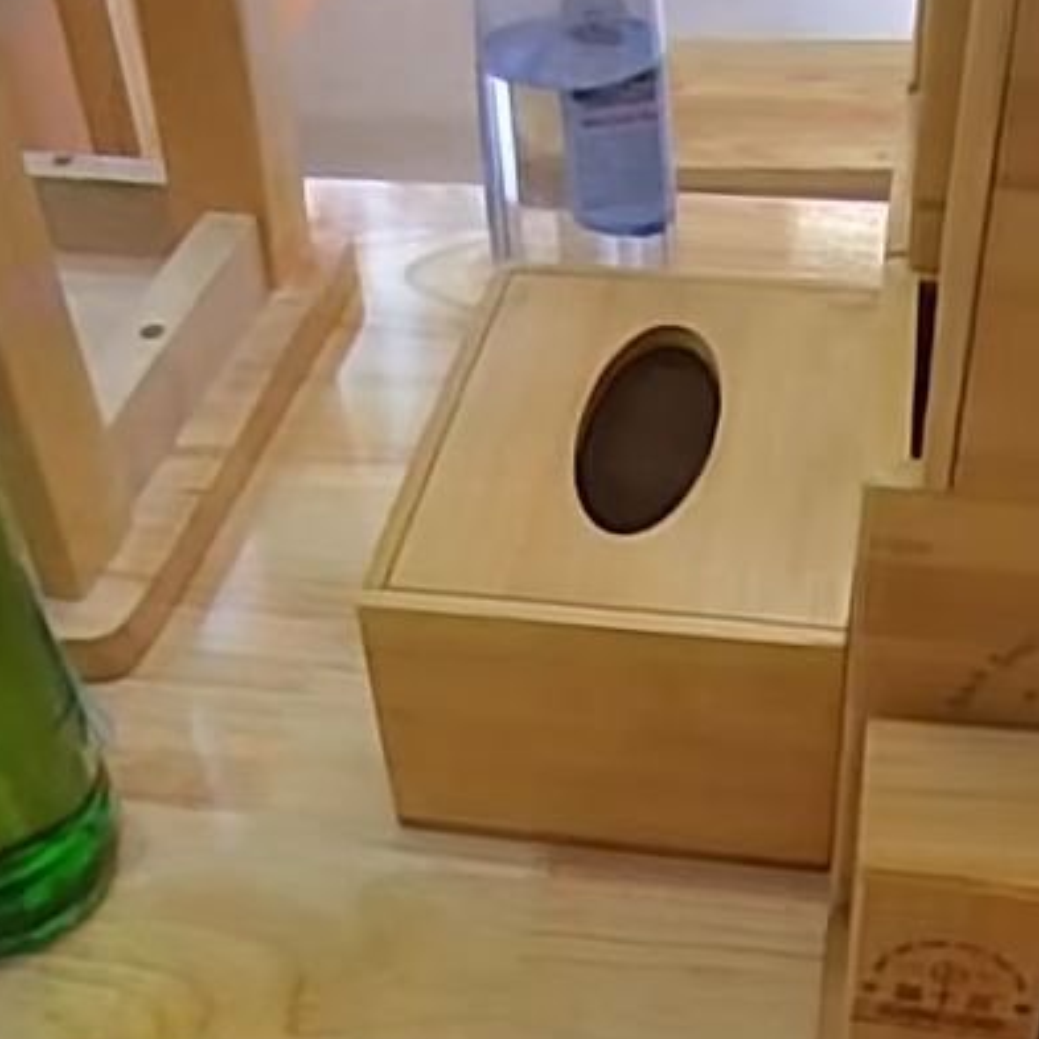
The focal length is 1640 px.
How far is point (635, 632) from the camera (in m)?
0.429
